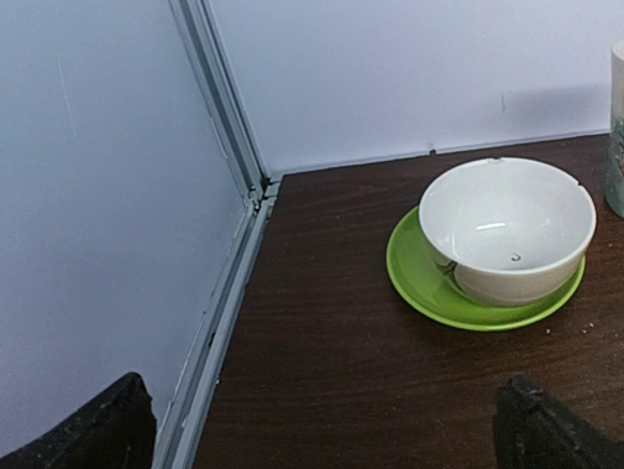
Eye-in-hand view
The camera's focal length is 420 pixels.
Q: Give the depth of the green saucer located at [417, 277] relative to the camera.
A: That's 291 millimeters.
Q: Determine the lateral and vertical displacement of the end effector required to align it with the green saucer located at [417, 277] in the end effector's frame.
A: Move the gripper 68 millimeters to the right and 92 millimeters down.
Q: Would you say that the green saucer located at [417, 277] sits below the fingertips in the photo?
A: No.
